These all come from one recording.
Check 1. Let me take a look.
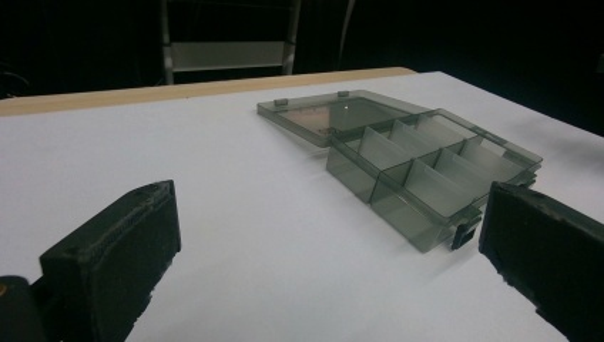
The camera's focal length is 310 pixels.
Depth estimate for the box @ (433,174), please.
The camera is separated from the box @ (433,174) by 0.274 metres.

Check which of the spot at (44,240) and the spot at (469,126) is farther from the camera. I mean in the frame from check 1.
Between the spot at (44,240) and the spot at (469,126), the one lying at greater depth is the spot at (469,126).

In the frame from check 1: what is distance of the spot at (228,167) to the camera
The distance from the camera to the spot at (228,167) comes out to 0.305 metres.

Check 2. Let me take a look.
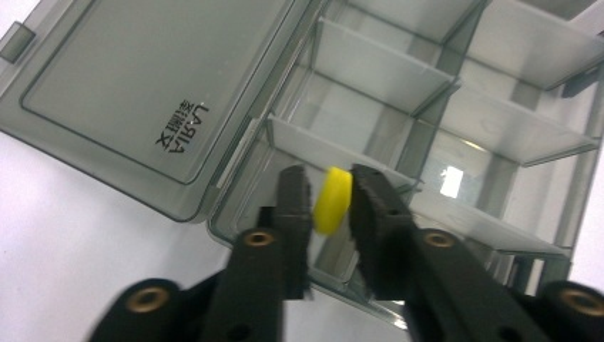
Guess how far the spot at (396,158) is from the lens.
The spot at (396,158) is at a depth of 0.164 metres.

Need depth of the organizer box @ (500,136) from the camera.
The scene depth at the organizer box @ (500,136) is 0.150 metres.

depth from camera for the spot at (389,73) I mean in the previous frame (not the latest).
Seen from the camera, the spot at (389,73) lies at a depth of 0.721 metres.

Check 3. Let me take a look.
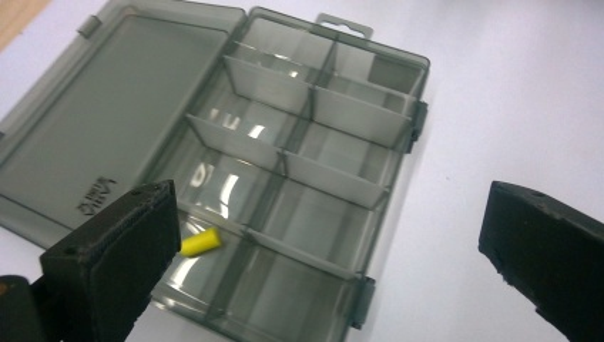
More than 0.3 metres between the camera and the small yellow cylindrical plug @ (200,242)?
no

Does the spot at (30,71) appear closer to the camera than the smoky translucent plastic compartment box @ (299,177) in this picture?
no

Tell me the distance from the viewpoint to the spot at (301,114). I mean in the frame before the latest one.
The camera is separated from the spot at (301,114) by 0.165 metres.

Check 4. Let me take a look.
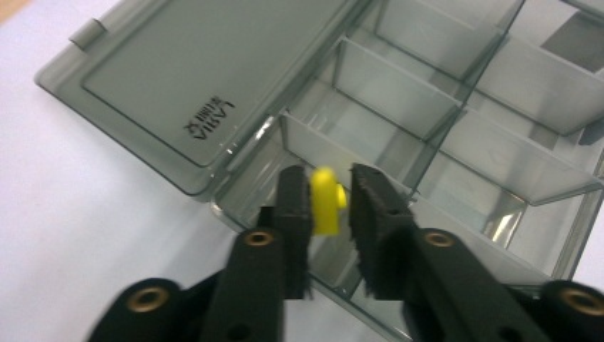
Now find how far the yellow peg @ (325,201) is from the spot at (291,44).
Measured in 3D, the distance from the spot at (291,44) to the yellow peg @ (325,201) is 0.131 metres.

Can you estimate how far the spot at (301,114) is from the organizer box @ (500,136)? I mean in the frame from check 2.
The vector from the organizer box @ (500,136) to the spot at (301,114) has a length of 0.100 metres.

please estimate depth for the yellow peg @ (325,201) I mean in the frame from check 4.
The camera is separated from the yellow peg @ (325,201) by 0.096 metres.

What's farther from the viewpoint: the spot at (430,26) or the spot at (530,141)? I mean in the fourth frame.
Looking at the spot at (430,26) and the spot at (530,141), the one further back is the spot at (430,26).

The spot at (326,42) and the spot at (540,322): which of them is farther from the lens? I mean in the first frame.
Of the spot at (326,42) and the spot at (540,322), the more remote from the camera is the spot at (326,42).

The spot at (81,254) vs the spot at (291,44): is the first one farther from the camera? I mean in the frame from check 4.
no

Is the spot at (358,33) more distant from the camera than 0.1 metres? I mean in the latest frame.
yes

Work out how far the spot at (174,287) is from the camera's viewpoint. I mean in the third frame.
In camera coordinates, the spot at (174,287) has a depth of 0.189 metres.

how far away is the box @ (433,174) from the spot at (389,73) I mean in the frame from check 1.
As the crow flies, the spot at (389,73) to the box @ (433,174) is 0.511 metres.

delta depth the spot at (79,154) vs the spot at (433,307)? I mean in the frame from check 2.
From the viewpoint, the spot at (79,154) is farther than the spot at (433,307) by approximately 0.100 metres.

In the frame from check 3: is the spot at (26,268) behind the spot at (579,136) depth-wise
no

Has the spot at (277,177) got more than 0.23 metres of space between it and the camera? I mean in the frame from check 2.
no

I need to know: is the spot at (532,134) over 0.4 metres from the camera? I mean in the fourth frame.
no

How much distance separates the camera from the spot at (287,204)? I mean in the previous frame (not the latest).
The z-distance from the camera to the spot at (287,204) is 0.209 metres.

